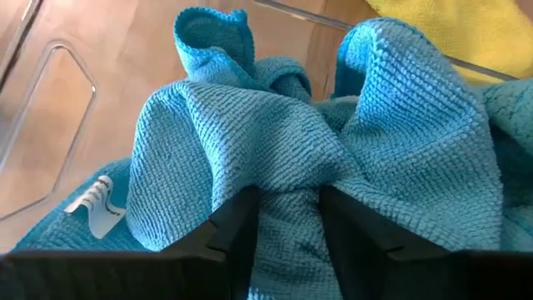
[INFO] Euclidean distance to the limp blue towel at [419, 145] from fingertips: 2.0 inches
[INFO] end effector advance needed to reach the yellow towel at [478, 29]: 3.5 inches
[INFO] sideways move to the yellow towel at [478, 29]: right by 4.8 inches
[INFO] the small white tag lateral offset from the jaws: left by 3.4 inches
[INFO] the yellow towel at [478, 29] up/down from approach axis (gripper frame): up by 2.8 inches
